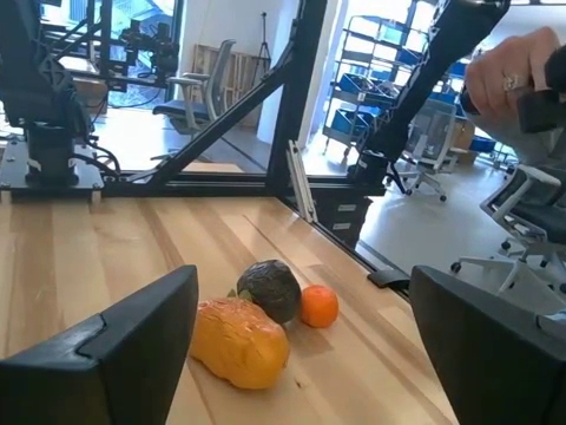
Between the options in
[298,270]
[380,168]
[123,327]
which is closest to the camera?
[123,327]

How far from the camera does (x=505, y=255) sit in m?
2.807

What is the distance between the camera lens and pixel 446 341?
3.49 inches

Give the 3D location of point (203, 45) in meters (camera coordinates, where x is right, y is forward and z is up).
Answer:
(-0.851, 4.057, 1.778)

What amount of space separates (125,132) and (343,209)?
2930 mm

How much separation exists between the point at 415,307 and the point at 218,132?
0.549 metres

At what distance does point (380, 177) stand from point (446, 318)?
0.751 meters

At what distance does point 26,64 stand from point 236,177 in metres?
0.359

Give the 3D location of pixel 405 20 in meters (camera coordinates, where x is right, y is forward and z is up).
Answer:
(1.409, 4.441, 2.218)

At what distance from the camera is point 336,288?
1.493 feet

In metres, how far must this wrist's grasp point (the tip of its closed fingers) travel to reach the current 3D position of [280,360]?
0.189

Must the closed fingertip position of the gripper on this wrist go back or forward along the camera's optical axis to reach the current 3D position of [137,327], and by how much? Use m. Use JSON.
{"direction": "back", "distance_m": 0.042}

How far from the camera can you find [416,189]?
13.437 feet

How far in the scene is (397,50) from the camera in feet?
14.758

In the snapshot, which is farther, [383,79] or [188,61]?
[383,79]

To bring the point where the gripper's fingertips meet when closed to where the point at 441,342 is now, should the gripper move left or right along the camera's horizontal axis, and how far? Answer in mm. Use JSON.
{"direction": "right", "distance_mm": 29}

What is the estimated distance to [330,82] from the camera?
4.617m

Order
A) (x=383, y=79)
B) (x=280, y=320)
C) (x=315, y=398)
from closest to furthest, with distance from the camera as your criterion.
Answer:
(x=315, y=398)
(x=280, y=320)
(x=383, y=79)

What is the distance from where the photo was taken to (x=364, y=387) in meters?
0.317

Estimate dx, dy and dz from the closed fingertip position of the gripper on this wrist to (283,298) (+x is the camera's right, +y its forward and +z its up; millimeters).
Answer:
(-8, 231, -56)

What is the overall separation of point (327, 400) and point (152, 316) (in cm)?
26.4

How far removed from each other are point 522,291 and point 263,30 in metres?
3.467

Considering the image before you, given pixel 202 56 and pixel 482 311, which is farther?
pixel 202 56

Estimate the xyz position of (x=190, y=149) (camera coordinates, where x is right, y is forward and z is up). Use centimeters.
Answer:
(-14.7, 60.4, 10.0)

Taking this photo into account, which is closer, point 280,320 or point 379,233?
point 280,320

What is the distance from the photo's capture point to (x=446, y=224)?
3.325 meters

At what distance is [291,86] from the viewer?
63.9 centimetres
